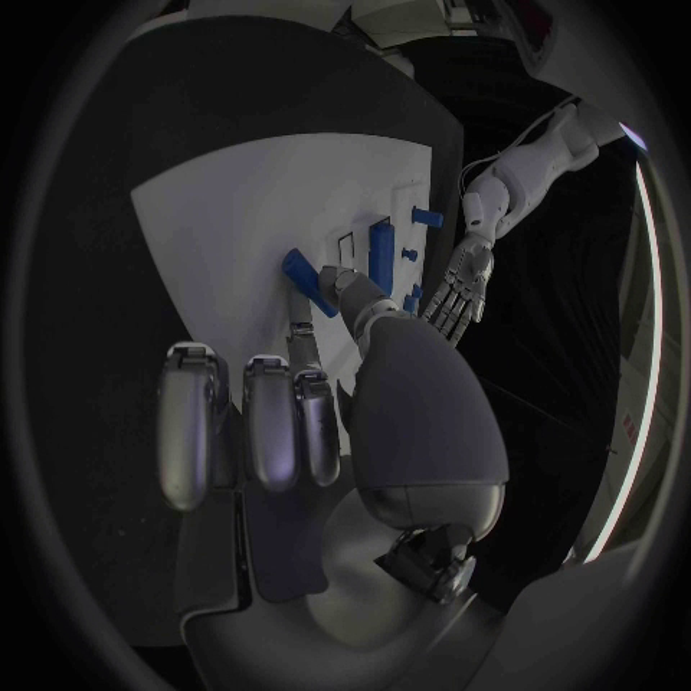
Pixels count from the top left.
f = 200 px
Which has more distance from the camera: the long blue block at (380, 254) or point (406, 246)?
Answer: point (406, 246)
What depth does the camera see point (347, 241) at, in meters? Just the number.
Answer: 0.153
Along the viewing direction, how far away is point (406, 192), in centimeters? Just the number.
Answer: 21.9
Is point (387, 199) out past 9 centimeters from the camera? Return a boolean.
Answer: True
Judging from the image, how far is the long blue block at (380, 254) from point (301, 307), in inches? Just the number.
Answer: 3.4
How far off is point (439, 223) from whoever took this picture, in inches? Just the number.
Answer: 8.8
